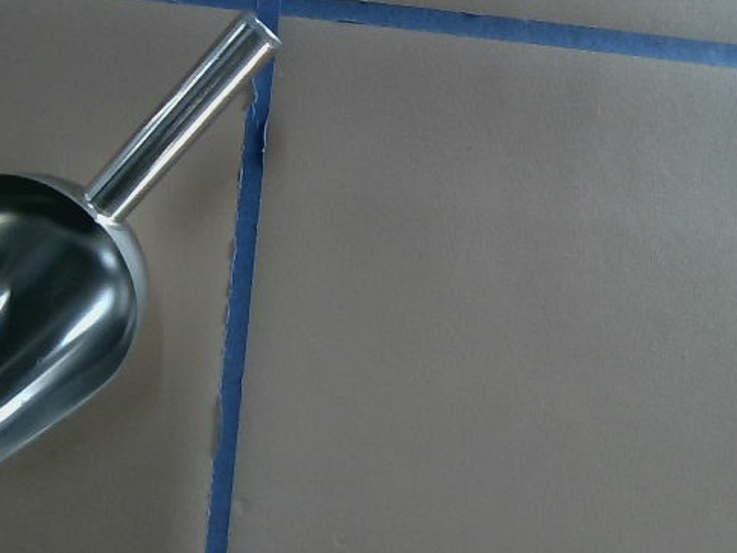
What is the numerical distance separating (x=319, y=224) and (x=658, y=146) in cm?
15.7

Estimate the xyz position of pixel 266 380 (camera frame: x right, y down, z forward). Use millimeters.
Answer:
(-47, 48, 322)

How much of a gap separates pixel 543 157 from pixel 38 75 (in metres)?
0.226

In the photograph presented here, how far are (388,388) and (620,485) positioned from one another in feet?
0.394

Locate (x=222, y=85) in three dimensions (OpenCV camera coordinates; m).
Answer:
(-0.053, -0.070, 0.253)

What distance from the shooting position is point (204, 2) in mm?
301

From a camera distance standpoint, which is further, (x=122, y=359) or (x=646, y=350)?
(x=646, y=350)

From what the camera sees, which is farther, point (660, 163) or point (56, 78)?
point (660, 163)

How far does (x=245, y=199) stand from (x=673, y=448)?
231mm

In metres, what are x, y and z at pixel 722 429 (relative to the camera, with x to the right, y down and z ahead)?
(0.167, 0.072, 0.337)

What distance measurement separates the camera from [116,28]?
30.0 cm

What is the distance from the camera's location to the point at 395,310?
0.322 metres

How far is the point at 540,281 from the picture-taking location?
1.063 feet

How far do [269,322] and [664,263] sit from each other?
0.183 metres

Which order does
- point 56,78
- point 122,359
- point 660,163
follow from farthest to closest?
point 660,163 → point 56,78 → point 122,359

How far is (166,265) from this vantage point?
1.027 feet

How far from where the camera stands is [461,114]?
1.027ft

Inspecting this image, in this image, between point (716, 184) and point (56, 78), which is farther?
point (716, 184)

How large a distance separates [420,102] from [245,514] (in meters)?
0.205

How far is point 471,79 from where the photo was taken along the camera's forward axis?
0.312m

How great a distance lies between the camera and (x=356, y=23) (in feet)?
1.004

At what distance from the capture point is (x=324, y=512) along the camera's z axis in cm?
33.0

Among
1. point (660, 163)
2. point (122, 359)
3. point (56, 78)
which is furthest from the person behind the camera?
point (660, 163)
